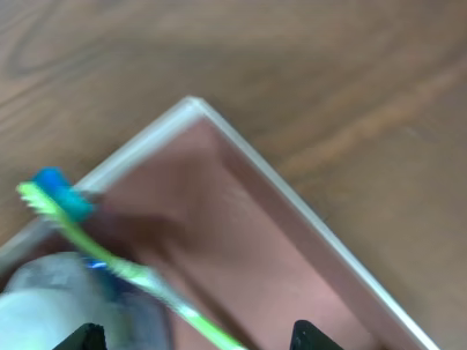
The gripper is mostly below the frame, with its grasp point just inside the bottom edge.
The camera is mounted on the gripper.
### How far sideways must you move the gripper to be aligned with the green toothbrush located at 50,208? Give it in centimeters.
Left by 6.6 cm.

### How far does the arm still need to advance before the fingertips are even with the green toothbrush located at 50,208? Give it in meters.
0.091 m.

